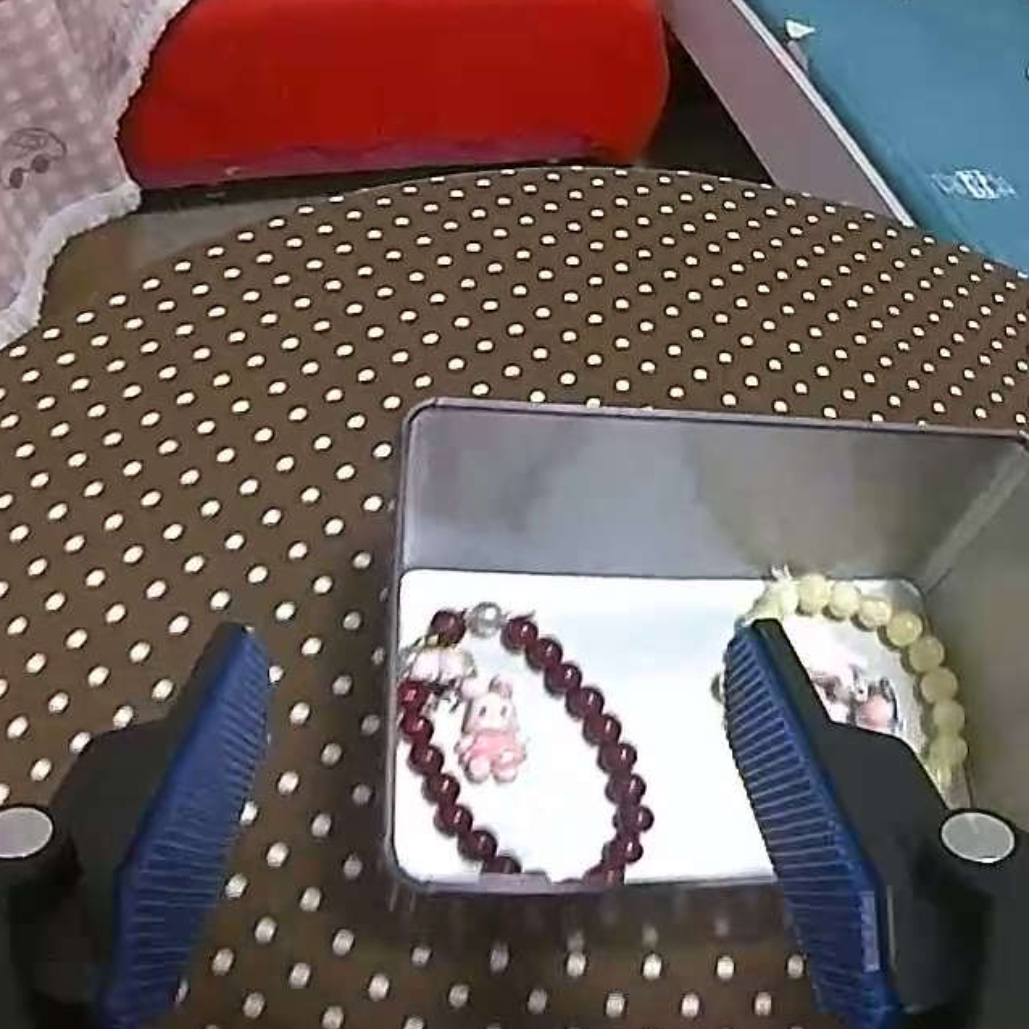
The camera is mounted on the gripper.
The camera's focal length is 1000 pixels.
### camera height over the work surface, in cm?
It's 22.0 centimeters up.

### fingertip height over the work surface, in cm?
The drop is 9.9 centimeters.

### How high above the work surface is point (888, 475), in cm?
Its height is 5.4 centimeters.

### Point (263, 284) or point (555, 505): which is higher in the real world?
Point (555, 505) is higher.

